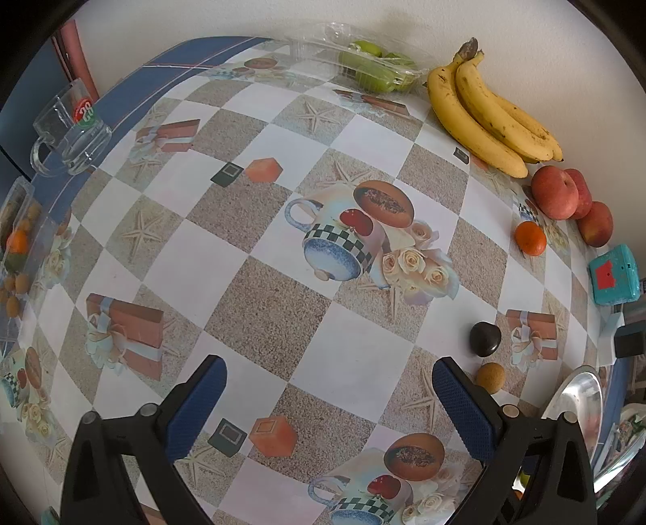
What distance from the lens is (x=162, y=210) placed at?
0.560 ft

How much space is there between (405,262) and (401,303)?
1.23 inches

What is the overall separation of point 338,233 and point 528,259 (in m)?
0.207

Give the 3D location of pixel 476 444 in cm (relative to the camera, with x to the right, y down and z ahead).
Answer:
(5.2, 5.5, 6.1)

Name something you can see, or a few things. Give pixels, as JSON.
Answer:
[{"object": "glass mug", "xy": [70, 129]}]

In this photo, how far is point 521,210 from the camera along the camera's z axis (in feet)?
0.712

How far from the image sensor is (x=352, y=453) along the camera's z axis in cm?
14.0

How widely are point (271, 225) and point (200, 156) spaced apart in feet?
0.357

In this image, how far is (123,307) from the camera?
14.6 cm

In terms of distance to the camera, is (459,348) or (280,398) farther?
(459,348)

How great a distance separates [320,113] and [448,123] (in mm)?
148

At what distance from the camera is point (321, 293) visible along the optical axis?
0.168m

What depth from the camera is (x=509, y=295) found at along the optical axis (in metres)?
0.186

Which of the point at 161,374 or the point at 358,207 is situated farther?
the point at 358,207

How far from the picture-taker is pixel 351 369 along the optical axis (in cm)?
15.7

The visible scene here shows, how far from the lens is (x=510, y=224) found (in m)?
0.207

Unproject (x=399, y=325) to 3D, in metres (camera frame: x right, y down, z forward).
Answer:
(0.051, 0.029, 0.169)
